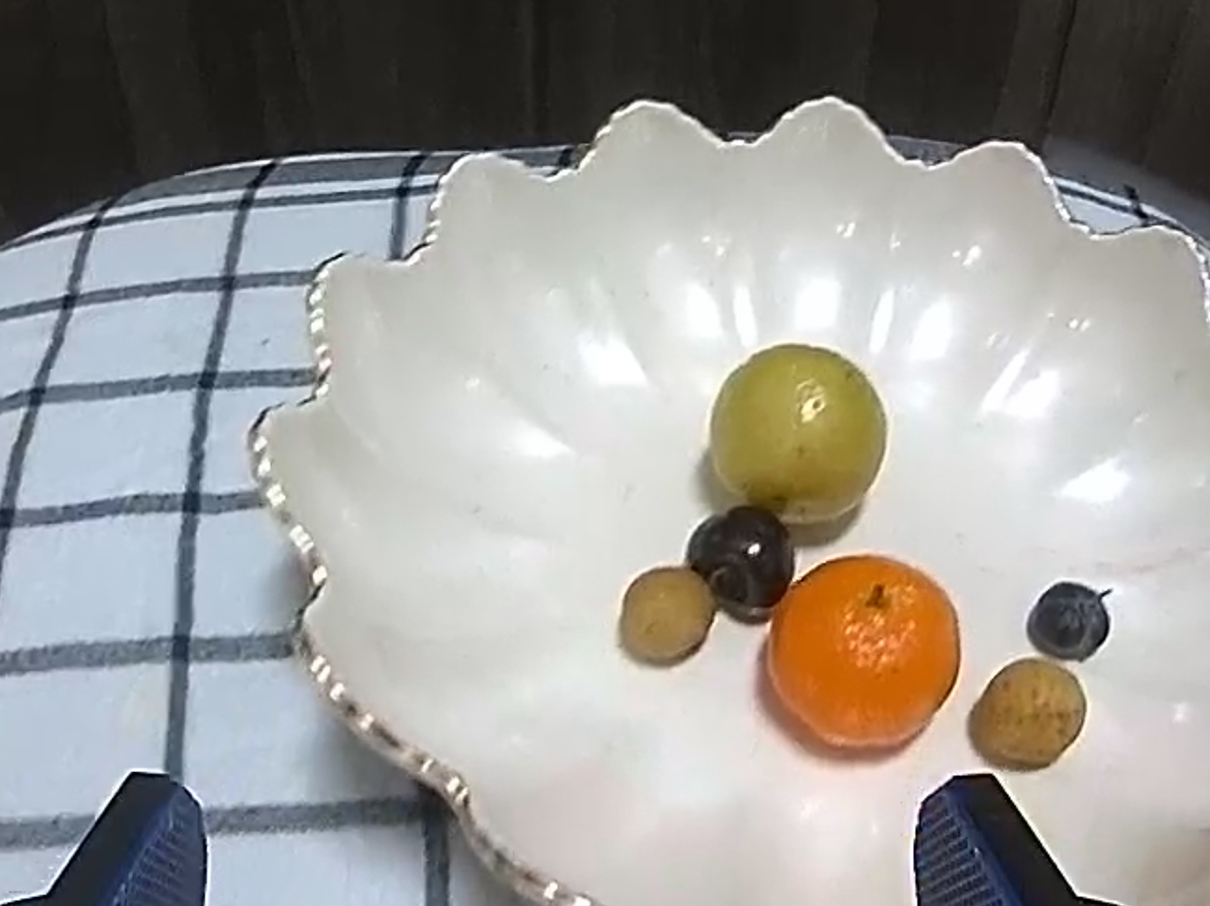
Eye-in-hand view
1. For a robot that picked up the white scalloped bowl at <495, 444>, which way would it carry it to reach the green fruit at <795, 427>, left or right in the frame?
right
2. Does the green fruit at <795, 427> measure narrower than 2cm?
No.
